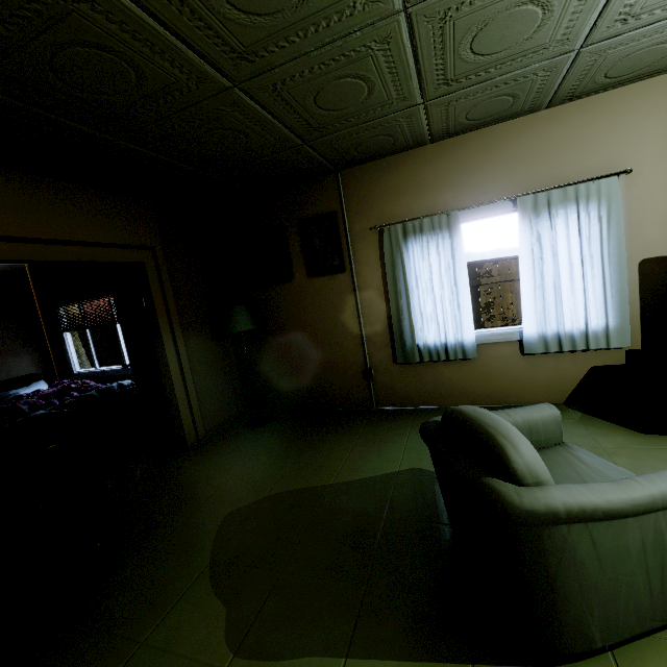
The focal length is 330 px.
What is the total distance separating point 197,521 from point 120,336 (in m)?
4.11

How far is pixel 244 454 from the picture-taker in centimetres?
344

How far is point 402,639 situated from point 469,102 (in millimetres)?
3478

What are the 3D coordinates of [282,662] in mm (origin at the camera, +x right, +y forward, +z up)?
(-217, 1435, -1414)

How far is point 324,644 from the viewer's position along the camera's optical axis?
1.48 m

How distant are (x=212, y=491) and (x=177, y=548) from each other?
0.63 metres

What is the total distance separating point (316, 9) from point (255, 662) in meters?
2.94

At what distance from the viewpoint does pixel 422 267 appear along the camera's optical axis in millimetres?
3576

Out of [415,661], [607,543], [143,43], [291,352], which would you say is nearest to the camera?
[607,543]

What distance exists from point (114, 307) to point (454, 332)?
4983mm

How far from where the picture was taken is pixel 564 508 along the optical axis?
1.08 m

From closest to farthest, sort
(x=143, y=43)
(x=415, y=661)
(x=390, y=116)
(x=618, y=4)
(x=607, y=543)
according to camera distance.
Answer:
(x=607, y=543)
(x=415, y=661)
(x=143, y=43)
(x=618, y=4)
(x=390, y=116)

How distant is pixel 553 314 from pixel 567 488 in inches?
103

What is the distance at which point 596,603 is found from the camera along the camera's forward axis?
1.20 metres

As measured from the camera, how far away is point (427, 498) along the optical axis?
2.32 metres

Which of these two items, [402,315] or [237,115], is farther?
[402,315]

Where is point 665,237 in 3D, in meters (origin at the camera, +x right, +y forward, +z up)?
(2.89, 2.91, 0.84)

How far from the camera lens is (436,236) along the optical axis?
3473 millimetres

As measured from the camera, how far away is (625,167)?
2910 millimetres

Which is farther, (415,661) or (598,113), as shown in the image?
(598,113)

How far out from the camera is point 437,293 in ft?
11.8

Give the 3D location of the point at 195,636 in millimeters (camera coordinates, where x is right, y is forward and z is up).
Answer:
(-668, 1614, -1465)
